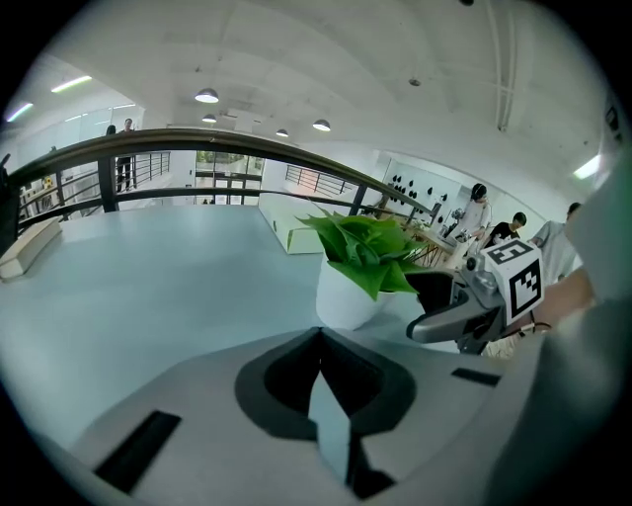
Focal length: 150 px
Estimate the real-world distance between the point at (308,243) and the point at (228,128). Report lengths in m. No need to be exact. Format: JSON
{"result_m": 6.59}
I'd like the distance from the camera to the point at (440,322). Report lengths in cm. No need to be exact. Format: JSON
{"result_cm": 11}
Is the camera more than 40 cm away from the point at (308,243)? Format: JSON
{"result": false}
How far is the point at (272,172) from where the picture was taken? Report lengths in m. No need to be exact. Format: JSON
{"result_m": 6.25}
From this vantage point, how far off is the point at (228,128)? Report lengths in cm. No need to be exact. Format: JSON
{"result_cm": 397}
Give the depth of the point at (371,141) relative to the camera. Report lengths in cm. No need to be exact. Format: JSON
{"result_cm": 329}
